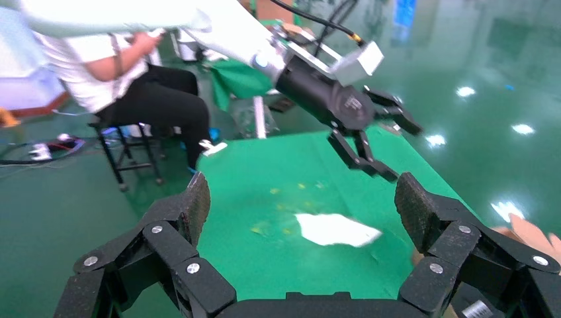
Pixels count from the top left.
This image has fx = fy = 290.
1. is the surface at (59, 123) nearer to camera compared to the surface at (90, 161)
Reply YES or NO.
NO
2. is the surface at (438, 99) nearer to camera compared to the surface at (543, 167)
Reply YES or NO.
NO
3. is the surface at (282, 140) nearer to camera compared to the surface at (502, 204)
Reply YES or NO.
YES
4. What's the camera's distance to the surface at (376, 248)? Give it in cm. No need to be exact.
53 centimetres
